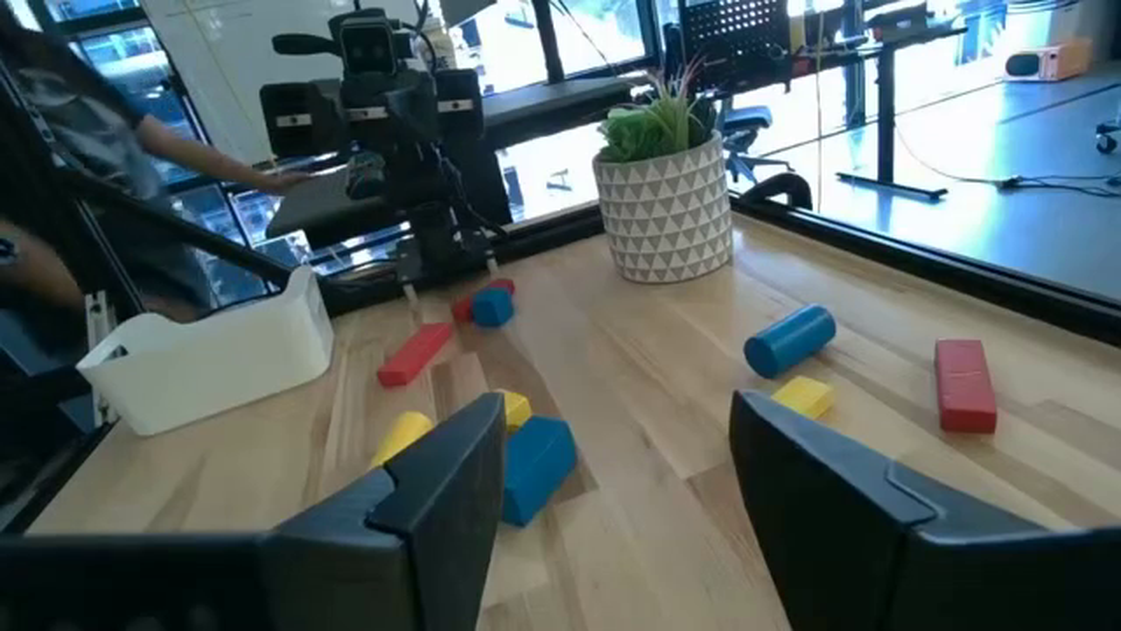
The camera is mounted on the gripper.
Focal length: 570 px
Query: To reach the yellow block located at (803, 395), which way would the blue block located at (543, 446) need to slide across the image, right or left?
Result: right
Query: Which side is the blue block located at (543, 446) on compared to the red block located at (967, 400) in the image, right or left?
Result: left
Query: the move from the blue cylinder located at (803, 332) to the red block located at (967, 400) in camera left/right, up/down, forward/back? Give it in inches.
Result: right: 2.2 in, down: 1.4 in and back: 3.4 in
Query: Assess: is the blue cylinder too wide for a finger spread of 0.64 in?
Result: yes
